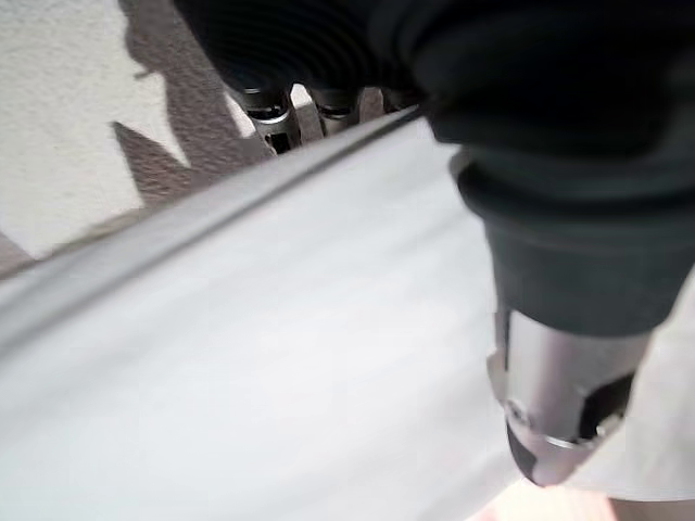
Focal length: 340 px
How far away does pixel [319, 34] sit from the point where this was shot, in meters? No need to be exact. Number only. 0.07
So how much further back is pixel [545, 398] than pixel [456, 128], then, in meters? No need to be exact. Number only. 0.03
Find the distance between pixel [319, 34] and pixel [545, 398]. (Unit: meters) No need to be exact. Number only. 0.11
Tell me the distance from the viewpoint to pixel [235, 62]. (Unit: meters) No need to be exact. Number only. 0.08
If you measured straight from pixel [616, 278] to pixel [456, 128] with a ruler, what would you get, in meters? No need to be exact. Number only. 0.04
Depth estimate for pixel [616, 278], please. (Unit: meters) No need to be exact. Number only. 0.07
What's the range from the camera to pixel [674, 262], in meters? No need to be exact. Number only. 0.06
